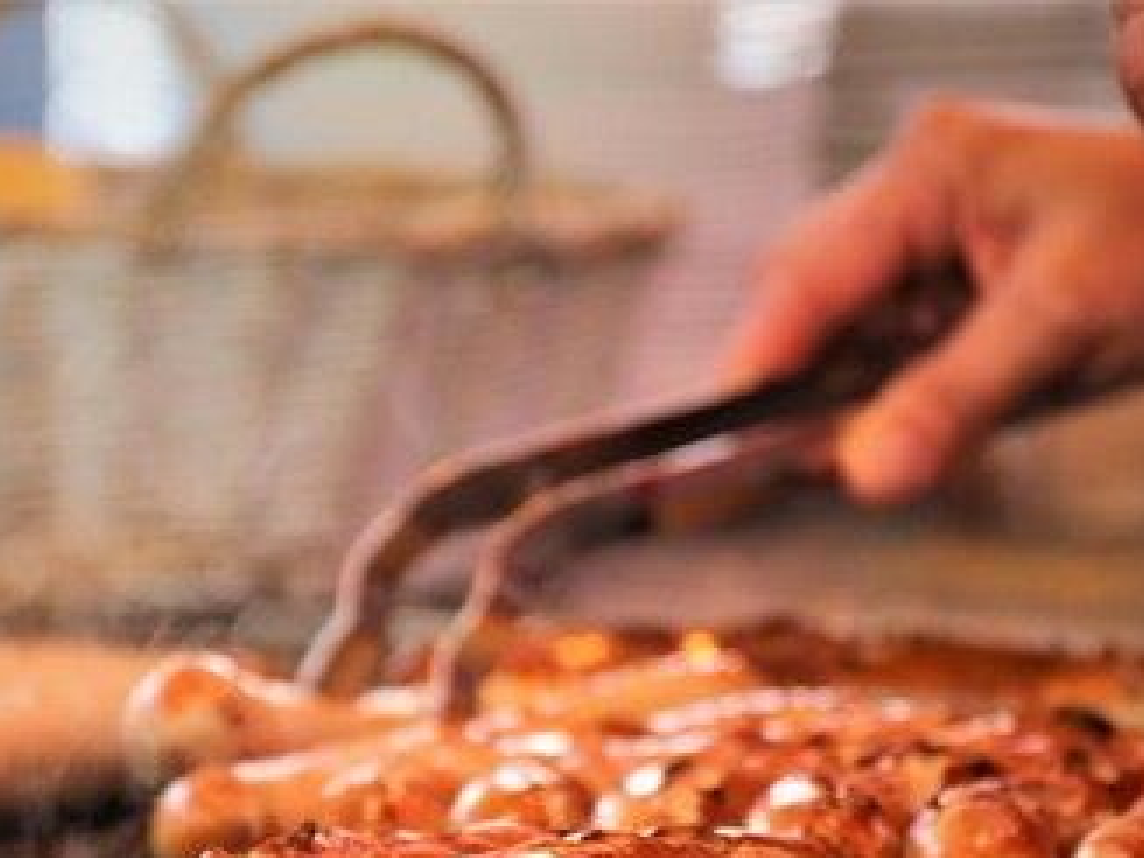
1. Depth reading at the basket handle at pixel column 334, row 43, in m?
1.7 meters
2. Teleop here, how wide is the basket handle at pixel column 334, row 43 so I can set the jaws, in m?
0.1 meters
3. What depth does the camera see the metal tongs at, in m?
1.4 meters
